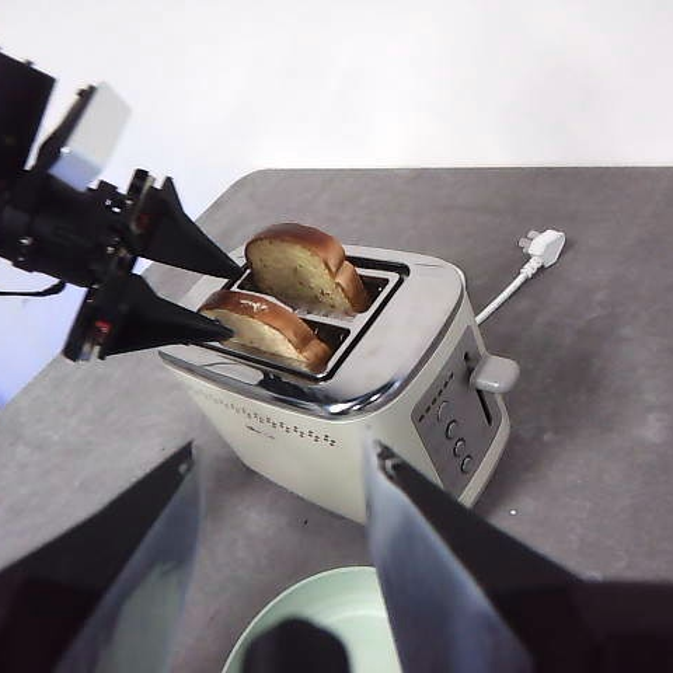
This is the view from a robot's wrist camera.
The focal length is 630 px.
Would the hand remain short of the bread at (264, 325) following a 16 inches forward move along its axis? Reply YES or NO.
NO
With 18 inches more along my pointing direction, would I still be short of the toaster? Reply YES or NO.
NO
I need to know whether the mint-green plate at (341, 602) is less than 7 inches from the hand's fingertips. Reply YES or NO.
NO
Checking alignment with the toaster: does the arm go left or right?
right
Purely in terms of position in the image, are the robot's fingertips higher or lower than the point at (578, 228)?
lower
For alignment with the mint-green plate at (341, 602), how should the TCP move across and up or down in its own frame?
1.6 inches to the right, 11.2 inches down
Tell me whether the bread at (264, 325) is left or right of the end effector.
left
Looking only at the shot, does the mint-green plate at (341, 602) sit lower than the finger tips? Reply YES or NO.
YES
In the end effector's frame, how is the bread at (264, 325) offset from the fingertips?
0.6 inches to the left, 3.1 inches down, 11.8 inches forward
